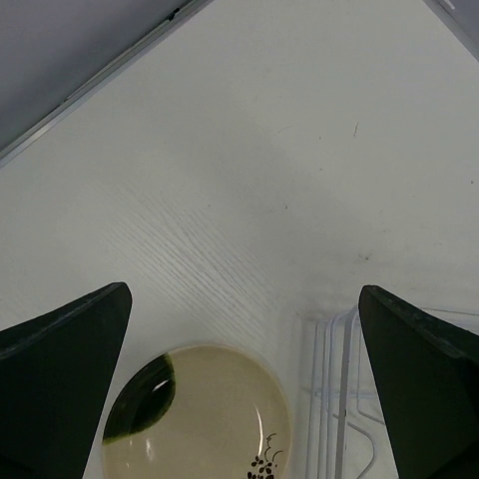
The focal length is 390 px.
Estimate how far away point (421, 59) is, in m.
0.438
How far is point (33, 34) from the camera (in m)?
0.290
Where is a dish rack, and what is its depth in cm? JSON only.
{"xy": [348, 441], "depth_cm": 35.0}
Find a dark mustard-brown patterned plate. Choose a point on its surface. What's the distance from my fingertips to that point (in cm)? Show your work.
Where the fingertips would meet: at (245, 290), depth: about 14.9 cm
Dark mustard-brown patterned plate: at (205, 413), depth: about 32.2 cm
Forward = object depth - fingertip depth = 32.2 - 14.9 = 17.3 cm
Right of the fingertips: about -4.0 cm
Down from the fingertips: about 12.2 cm
Total distance = sqrt(forward^2 + right^2 + down^2) = sqrt(17.3^2 + (-4.0)^2 + 12.2^2) = 21.5 cm
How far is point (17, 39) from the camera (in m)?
0.283
